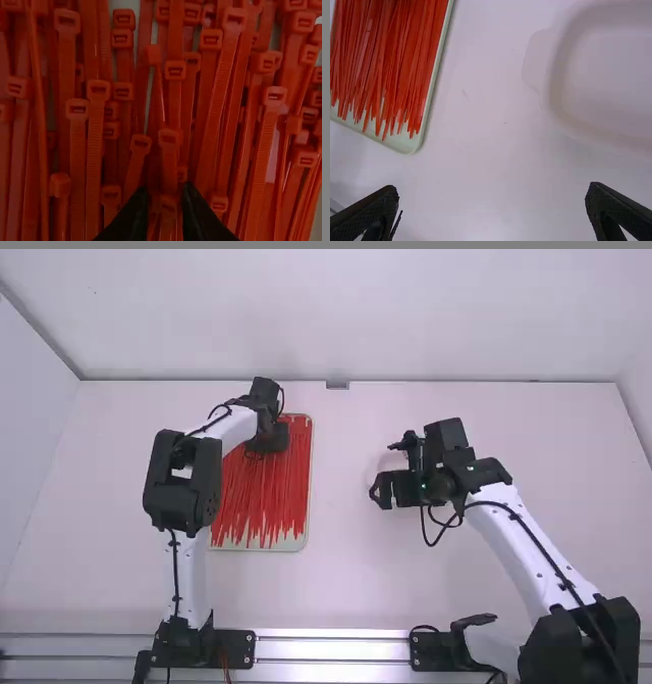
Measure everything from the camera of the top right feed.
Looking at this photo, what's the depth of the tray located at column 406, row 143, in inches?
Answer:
Roughly 13 inches from the viewpoint.
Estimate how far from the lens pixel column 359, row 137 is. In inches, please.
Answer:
Approximately 15 inches.
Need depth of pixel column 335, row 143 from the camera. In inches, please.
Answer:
16 inches, roughly.
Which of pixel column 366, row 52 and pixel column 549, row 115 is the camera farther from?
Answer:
Pixel column 366, row 52 is deeper.
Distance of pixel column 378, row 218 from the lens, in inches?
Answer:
Its depth is about 3 inches.
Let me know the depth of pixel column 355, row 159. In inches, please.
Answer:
I'd say 15 inches.
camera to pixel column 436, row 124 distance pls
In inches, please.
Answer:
Looks like 12 inches.
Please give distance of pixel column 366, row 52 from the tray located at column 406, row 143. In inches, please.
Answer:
It comes to 7 inches.
